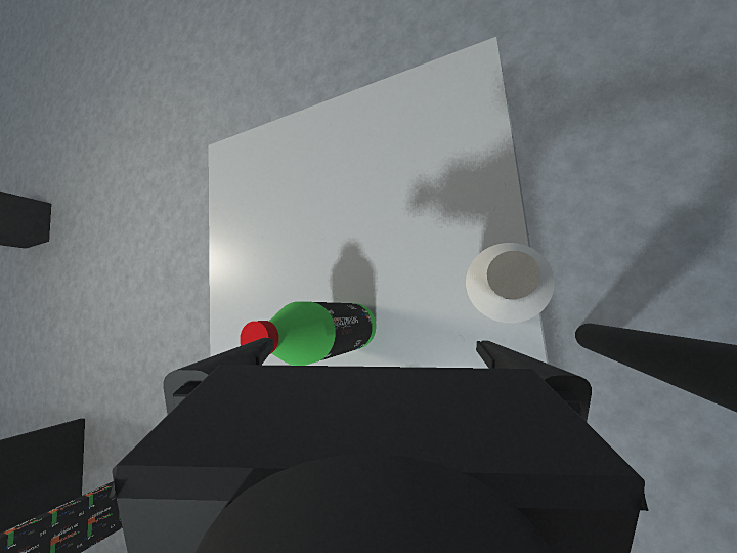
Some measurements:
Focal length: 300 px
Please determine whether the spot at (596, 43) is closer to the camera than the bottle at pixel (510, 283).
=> nope
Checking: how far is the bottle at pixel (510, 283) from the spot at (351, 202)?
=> Just about 31.6 centimetres.
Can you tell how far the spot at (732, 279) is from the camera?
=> Maybe 93.2 centimetres.
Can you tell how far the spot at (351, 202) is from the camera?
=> Close to 45.8 centimetres.
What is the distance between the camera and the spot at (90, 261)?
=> The camera is 220.4 centimetres from the spot at (90, 261).
